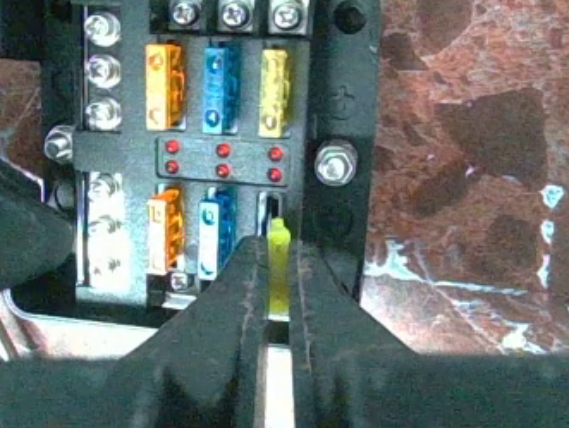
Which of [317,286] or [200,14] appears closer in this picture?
[317,286]

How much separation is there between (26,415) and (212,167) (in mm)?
129

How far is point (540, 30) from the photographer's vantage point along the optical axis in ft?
0.531

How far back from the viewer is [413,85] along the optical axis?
0.170 m

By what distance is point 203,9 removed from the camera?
0.150 meters

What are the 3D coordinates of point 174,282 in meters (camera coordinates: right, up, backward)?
(-0.028, -0.017, -0.171)

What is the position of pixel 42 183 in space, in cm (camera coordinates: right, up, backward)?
(-7.0, 0.9, -19.3)

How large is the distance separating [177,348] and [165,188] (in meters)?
0.083

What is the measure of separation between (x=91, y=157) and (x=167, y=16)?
3.9cm

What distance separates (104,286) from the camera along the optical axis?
0.172 meters

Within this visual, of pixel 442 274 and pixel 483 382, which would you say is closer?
pixel 483 382

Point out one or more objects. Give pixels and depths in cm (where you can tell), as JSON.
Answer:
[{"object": "yellow fuse", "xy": [277, 243]}, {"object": "fuse box", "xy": [188, 155], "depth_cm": 16.0}]

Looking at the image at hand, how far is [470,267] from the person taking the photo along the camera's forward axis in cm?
17.9

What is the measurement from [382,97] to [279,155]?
0.114 ft

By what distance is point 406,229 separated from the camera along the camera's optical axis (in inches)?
7.08

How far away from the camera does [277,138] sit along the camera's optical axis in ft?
0.507

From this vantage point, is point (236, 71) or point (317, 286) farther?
point (236, 71)

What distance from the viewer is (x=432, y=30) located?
0.166 metres
